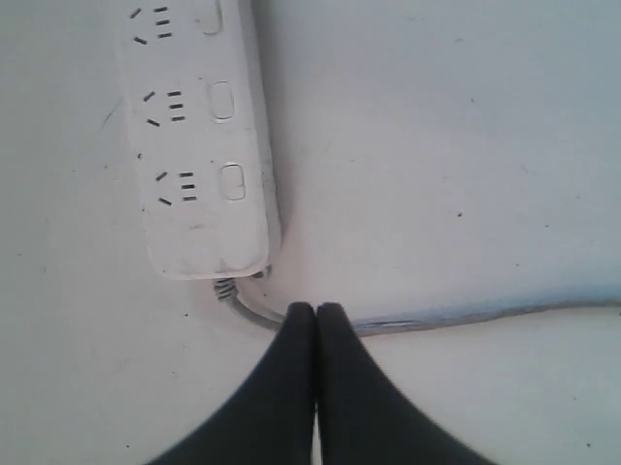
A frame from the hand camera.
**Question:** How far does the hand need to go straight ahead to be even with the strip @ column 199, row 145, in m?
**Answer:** 0.136 metres from the fingertips.

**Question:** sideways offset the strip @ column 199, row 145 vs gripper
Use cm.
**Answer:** 5.7 centimetres left.

